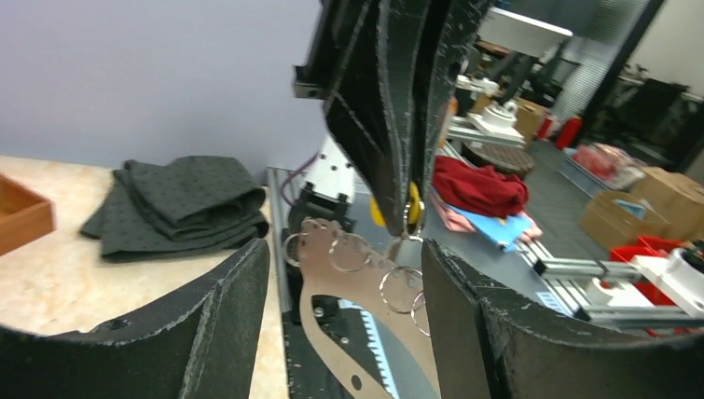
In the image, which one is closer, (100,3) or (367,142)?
(367,142)

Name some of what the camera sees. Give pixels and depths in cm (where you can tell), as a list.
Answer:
- keyring [382,282]
- folded dark cloth [181,202]: 60.8 cm

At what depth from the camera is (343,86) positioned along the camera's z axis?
0.679 ft

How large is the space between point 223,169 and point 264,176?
18.2 cm

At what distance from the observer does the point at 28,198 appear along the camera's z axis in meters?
0.532

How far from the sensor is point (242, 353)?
0.113 m

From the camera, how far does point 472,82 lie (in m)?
1.324

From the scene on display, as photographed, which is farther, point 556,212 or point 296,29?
point 556,212

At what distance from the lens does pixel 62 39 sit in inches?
24.69

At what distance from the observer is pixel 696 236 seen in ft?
8.708

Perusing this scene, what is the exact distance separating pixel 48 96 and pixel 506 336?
83.2 centimetres

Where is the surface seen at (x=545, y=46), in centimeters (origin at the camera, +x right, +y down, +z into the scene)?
(50.8, -40.4, 106.0)

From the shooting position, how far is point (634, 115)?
13.131 ft

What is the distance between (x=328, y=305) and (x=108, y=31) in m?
0.557

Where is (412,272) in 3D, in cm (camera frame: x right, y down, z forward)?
(2.9, 3.5, 19.2)

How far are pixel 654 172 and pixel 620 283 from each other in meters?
2.577

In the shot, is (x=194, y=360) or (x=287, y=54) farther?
(x=287, y=54)

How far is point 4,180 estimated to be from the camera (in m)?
0.538
